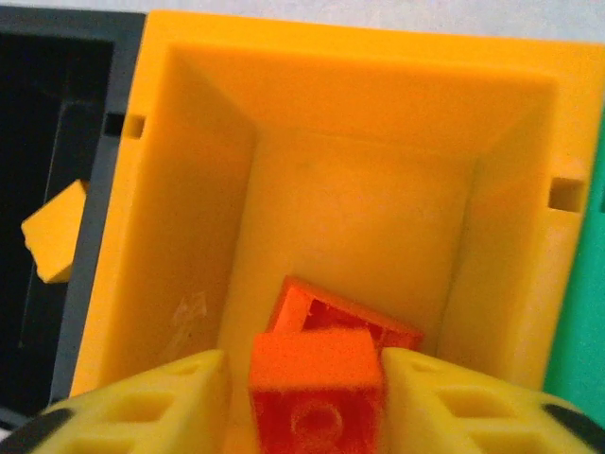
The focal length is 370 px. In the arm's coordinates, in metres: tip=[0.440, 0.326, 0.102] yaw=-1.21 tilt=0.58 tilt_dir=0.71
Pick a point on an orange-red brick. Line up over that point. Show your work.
Orange-red brick: at (317, 379)
Spot straight below the gripper: (304, 368)
Gap right in the picture ≈ 0.003 m
Gap up in the picture ≈ -0.002 m
Picture right, in the arm's axes = (cos(yaw), sin(yaw)) = (cos(-1.21), sin(-1.21)) = (0.353, -0.936)
Picture up, in the arm's axes = (-sin(yaw), cos(yaw)) = (0.936, 0.353)
Move = gap right × picture right + gap up × picture up = 0.003 × (0.353, -0.936) + (-0.002) × (0.936, 0.353) = (-0.001, -0.004) m
New position = tip + move = (0.440, 0.326) + (-0.001, -0.004) = (0.439, 0.322) m
Distance to move = √((-0.001)² + (-0.004)²) = 0.004 m
Lined up before moving (within 0.02 m)? 0.004 < 0.02, so yes
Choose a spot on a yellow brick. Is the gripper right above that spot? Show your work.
Yellow brick: at (55, 232)
Spot straight below the gripper: (304, 368)
Gap right in the picture ≈ -0.127 m
Gap up in the picture ≈ 0.040 m
Picture right, in the arm's axes = (cos(yaw), sin(yaw)) = (cos(-1.21), sin(-1.21)) = (0.353, -0.936)
Picture up, in the arm's axes = (-sin(yaw), cos(yaw)) = (0.936, 0.353)
Move = gap right × picture right + gap up × picture up = -0.127 × (0.353, -0.936) + 0.040 × (0.936, 0.353) = (-0.007, 0.133) m
New position = tip + move = (0.440, 0.326) + (-0.007, 0.133) = (0.433, 0.459) m
Distance to move = √((-0.007)² + 0.133²) = 0.133 m
Lined up (within 0.02 m)? 0.133 ≥ 0.02, so no
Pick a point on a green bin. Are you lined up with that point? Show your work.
Green bin: at (581, 350)
Spot straight below the gripper: (304, 368)
Gap right in the picture ≈ 0.061 m
Gap up in the picture ≈ 0.007 m
Picture right, in the arm's axes = (cos(yaw), sin(yaw)) = (cos(-1.21), sin(-1.21)) = (0.353, -0.936)
Picture up, in the arm's axes = (-sin(yaw), cos(yaw)) = (0.936, 0.353)
Move = gap right × picture right + gap up × picture up = 0.061 × (0.353, -0.936) + 0.007 × (0.936, 0.353) = (0.028, -0.055) m
New position = tip + move = (0.440, 0.326) + (0.028, -0.055) = (0.468, 0.271) m
Distance to move = √(0.028² + (-0.055)²) = 0.062 m
Lined up (within 0.02 m)? 0.062 ≥ 0.02, so no
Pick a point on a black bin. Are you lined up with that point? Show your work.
Black bin: at (48, 95)
Spot straight below the gripper: (304, 368)
Gap right in the picture ≈ -0.153 m
Gap up in the picture ≈ 0.115 m
Picture right, in the arm's axes = (cos(yaw), sin(yaw)) = (cos(-1.21), sin(-1.21)) = (0.353, -0.936)
Picture up, in the arm's axes = (-sin(yaw), cos(yaw)) = (0.936, 0.353)
Move = gap right × picture right + gap up × picture up = -0.153 × (0.353, -0.936) + 0.115 × (0.936, 0.353) = (0.054, 0.184) m
New position = tip + move = (0.440, 0.326) + (0.054, 0.184) = (0.494, 0.510) m
Distance to move = √(0.054² + 0.184²) = 0.192 m
Lined up (within 0.02 m)? 0.192 ≥ 0.02, so no
